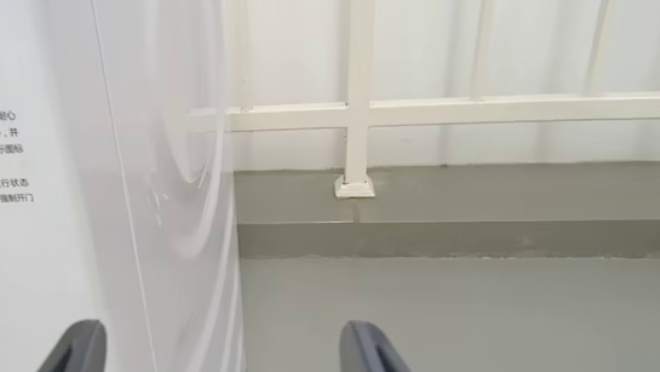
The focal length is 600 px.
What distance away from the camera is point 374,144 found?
139.2 cm

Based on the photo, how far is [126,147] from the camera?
286mm

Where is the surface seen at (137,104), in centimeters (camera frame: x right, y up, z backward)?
(-10.0, 4.3, -30.7)

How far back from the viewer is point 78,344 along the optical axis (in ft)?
0.287

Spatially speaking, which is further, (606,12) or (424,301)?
(606,12)

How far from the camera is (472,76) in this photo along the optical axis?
49.80 inches

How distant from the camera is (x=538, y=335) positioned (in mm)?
948

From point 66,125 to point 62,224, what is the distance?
0.041m

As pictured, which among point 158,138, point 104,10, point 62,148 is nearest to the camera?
point 62,148

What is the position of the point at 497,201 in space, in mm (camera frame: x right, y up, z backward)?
(309, -35, -1228)

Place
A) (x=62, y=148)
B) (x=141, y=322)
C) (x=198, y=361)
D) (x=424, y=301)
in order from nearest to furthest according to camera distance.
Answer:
(x=62, y=148)
(x=141, y=322)
(x=198, y=361)
(x=424, y=301)

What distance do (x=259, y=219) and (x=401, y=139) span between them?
399 mm

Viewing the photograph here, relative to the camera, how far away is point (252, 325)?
936mm

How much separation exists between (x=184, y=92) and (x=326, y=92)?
899 mm

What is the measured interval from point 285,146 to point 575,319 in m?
0.672

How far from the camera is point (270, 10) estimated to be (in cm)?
126.4

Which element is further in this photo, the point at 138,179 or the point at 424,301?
the point at 424,301

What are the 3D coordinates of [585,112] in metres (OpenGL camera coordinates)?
(0.457, 0.127, -1.238)

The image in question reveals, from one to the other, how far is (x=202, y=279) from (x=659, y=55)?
1112mm

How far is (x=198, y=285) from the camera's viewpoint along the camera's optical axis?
1.518 ft

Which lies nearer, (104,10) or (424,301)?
(104,10)

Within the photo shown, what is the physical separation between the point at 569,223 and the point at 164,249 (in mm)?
952

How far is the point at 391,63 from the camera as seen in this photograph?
51.52 inches
